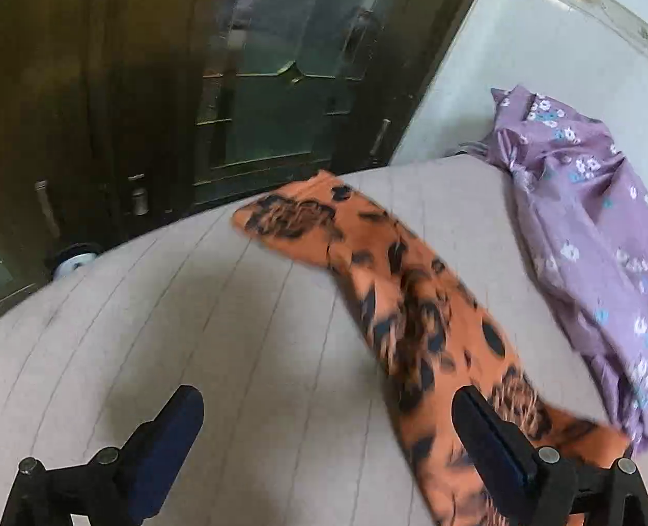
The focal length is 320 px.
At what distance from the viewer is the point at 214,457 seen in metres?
0.12

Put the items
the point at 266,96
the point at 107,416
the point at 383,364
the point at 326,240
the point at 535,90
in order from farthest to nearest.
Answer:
the point at 535,90, the point at 266,96, the point at 326,240, the point at 383,364, the point at 107,416

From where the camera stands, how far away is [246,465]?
0.411 feet

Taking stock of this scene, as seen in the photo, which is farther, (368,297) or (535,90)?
(535,90)

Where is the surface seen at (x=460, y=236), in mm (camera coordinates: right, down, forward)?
(152, -32, 332)

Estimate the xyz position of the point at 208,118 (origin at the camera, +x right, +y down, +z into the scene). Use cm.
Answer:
(-20.0, -25.8, 49.2)

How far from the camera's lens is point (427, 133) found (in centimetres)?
86.4

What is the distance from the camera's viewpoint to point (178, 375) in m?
0.15

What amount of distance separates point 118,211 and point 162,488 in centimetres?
57.9

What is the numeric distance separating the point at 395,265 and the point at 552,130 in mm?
533

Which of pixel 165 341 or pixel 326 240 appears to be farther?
pixel 326 240

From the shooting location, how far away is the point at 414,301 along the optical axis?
0.617 ft

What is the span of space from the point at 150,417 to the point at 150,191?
1.663ft

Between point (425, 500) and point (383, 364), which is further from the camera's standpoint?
point (383, 364)

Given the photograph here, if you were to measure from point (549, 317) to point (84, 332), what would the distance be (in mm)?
432

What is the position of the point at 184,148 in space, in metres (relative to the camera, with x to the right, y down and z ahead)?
(-0.247, -0.211, 0.505)

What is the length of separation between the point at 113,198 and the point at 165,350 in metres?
0.47

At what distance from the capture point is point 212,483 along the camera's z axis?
0.11 m

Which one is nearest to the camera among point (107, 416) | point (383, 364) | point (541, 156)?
point (107, 416)

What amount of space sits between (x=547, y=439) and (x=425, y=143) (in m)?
0.89

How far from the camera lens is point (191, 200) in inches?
23.81

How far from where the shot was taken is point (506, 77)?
2.124ft

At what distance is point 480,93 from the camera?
2.390 feet
